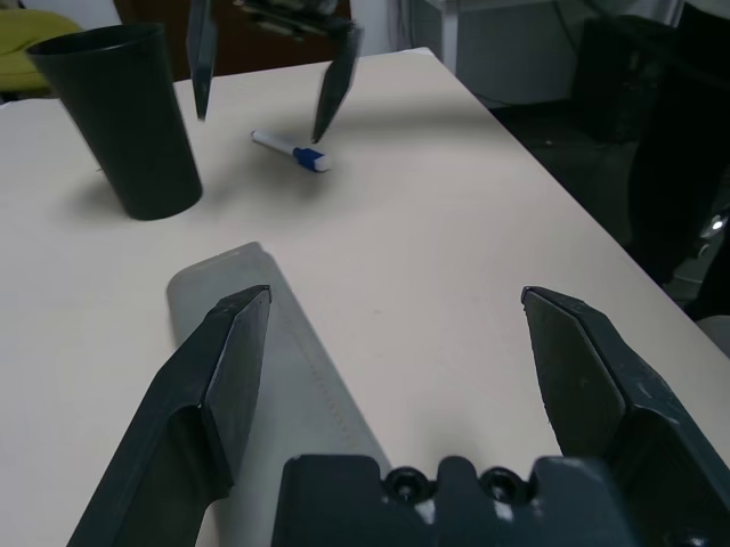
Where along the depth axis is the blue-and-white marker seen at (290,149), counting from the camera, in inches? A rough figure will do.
Its depth is about 15 in.

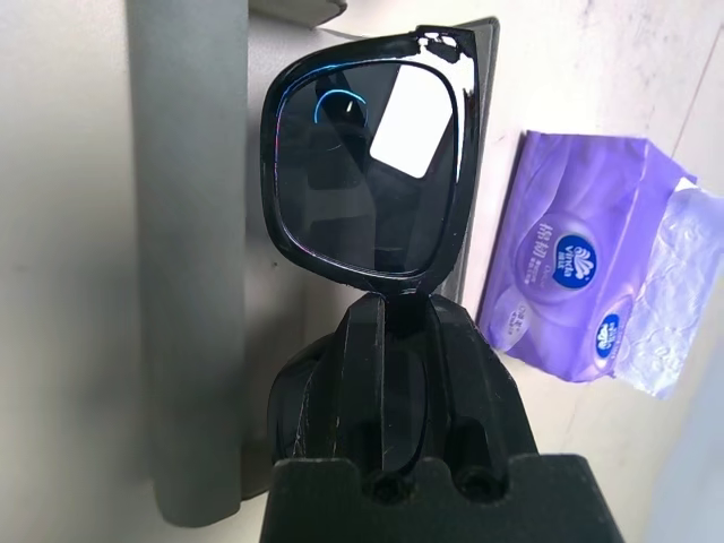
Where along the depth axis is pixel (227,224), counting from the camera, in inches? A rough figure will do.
Its depth is about 4 in.

